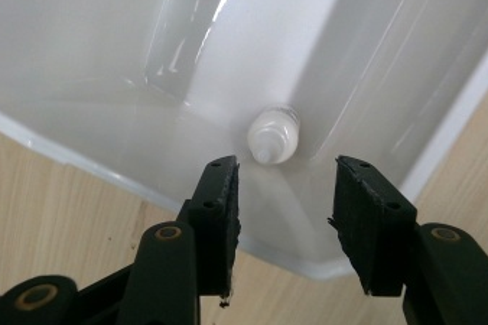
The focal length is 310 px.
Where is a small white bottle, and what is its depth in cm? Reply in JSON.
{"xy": [276, 126], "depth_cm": 18.4}
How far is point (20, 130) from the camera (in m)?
0.135
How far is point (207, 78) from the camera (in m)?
0.238
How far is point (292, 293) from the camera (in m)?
0.282
